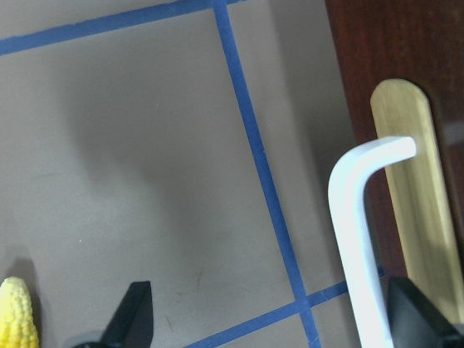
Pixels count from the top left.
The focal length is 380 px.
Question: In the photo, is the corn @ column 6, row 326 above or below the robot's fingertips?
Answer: Below.

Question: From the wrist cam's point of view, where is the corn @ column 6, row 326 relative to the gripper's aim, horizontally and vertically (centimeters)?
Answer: Left: 14.8 centimeters, then down: 5.3 centimeters.

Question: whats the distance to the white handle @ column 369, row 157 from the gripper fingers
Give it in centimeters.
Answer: 6.9 centimeters.

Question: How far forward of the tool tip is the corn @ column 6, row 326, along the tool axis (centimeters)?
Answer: 5.7 centimeters.

